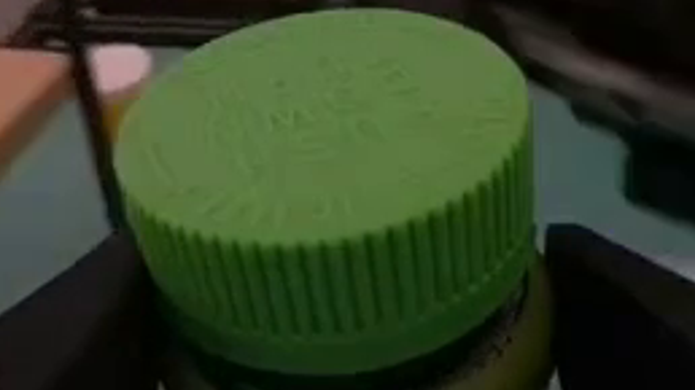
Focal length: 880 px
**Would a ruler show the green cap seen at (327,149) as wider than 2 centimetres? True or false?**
True.

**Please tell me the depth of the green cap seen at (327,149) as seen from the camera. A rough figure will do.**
The depth of the green cap seen at (327,149) is 8 centimetres.

